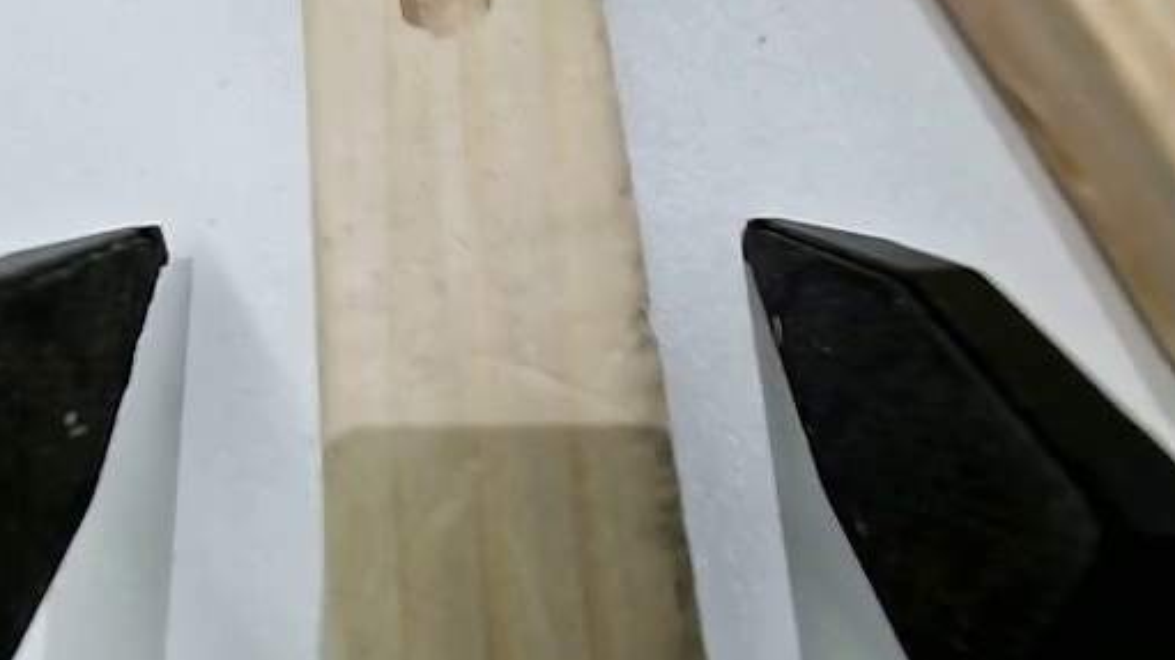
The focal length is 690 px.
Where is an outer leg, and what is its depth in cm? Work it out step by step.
Pixel: (463, 152)
Endpoints: (315, 207), (630, 194)
Span in pixels = sqrt((630 - 315)^2 + (207 - 194)^2) = 315 px
Real span ≈ 3.7 cm
Depth = focal length * real span / span in pixels = 690 * 3.7 / 315 = 8.1 cm
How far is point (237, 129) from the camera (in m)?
0.112
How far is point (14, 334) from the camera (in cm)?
7.2
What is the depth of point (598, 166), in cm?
7.8
